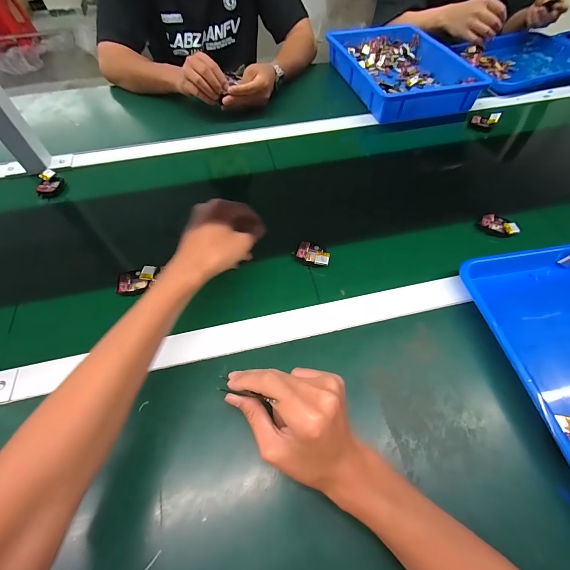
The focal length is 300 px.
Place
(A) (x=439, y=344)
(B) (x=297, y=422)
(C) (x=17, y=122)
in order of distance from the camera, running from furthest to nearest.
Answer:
(C) (x=17, y=122) > (A) (x=439, y=344) > (B) (x=297, y=422)

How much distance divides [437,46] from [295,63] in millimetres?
367

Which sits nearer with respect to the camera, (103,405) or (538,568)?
(103,405)

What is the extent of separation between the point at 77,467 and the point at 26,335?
0.884 ft

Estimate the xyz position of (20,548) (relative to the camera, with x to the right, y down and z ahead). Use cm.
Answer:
(-16.4, 16.3, 18.7)

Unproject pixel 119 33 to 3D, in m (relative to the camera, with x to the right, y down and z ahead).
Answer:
(-0.405, -0.614, 0.737)

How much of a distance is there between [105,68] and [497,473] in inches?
40.16

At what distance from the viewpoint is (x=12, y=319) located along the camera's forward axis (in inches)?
15.88

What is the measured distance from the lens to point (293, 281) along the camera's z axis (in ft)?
1.391

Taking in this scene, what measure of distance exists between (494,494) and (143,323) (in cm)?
37.1

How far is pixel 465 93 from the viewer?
62.8 centimetres

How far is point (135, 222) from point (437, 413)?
89.4cm

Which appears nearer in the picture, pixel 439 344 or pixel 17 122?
pixel 439 344

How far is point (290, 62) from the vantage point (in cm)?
69.8

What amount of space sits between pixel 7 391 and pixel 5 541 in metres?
0.224

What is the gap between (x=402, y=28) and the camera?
0.788 meters

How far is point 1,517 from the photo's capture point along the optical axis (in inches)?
7.24

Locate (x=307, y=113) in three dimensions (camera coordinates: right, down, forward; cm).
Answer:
(5.9, -44.1, 77.7)

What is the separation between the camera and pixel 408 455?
312 mm

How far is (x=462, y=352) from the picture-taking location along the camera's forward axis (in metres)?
0.363

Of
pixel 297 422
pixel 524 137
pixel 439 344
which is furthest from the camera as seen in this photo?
pixel 524 137

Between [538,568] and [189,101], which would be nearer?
[538,568]

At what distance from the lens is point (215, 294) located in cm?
40.7
